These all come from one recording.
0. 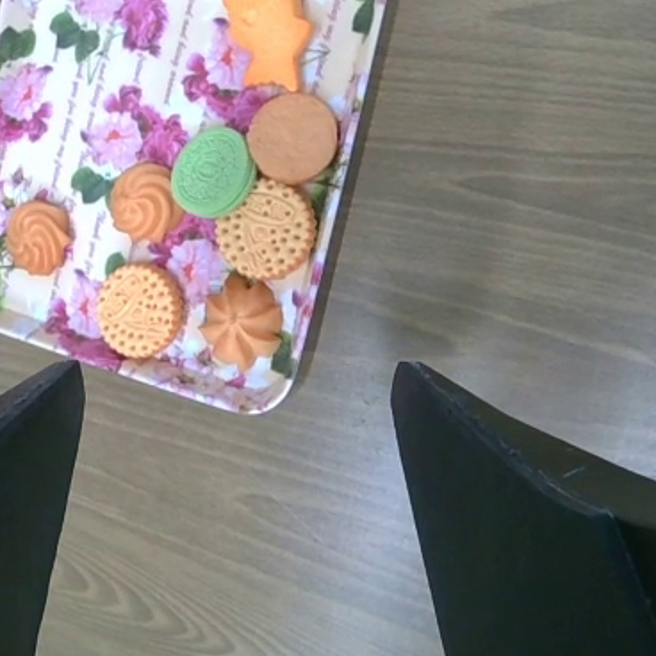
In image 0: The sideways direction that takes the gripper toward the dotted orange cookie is left.
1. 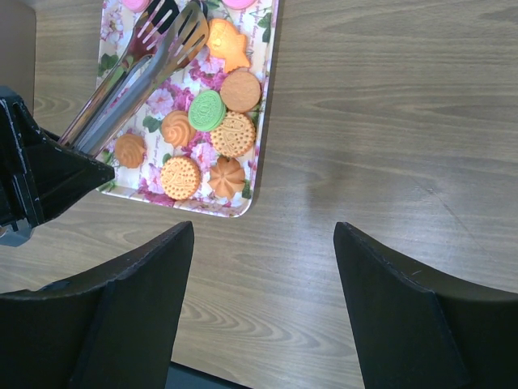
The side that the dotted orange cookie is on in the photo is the left.
